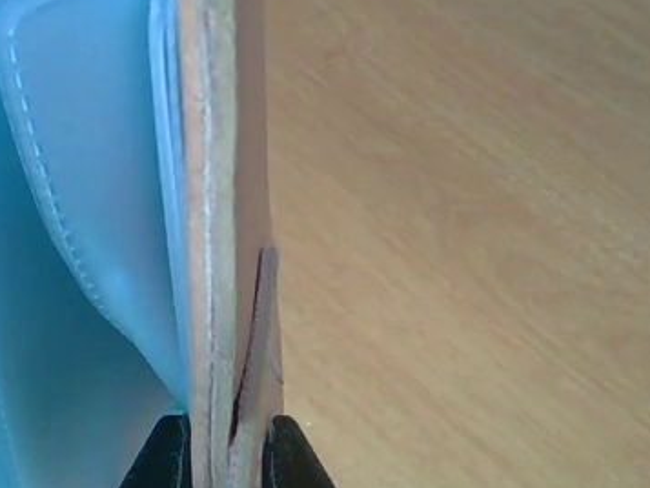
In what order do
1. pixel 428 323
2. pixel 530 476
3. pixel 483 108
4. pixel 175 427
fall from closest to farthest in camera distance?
pixel 175 427, pixel 530 476, pixel 428 323, pixel 483 108

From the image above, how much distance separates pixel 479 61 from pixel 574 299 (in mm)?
147

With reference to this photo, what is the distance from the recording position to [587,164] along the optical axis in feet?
1.334

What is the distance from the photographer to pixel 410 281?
0.404 metres

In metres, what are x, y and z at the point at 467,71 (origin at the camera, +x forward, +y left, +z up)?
(0.432, -0.083, 0.102)

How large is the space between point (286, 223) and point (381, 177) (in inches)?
2.40

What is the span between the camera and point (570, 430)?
372mm

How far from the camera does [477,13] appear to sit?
1.448 ft

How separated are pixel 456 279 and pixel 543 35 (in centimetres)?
15.4

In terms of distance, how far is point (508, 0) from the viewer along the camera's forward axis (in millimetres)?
440

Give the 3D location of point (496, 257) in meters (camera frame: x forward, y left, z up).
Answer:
(0.401, -0.090, -0.007)

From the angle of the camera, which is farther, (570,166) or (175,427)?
(570,166)

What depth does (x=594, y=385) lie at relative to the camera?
37.7 cm

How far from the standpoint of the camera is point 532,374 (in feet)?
1.253

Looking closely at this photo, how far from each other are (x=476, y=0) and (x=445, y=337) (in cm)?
20.6

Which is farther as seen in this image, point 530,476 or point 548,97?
point 548,97

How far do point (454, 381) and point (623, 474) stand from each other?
85mm

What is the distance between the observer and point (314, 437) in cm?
39.0

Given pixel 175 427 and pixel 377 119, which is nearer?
pixel 175 427

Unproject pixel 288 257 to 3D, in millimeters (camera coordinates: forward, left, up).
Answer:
(420, 22, -8)

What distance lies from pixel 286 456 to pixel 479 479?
0.317m

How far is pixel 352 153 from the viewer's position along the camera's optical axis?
431mm

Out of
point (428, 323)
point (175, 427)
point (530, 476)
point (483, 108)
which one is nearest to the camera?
point (175, 427)
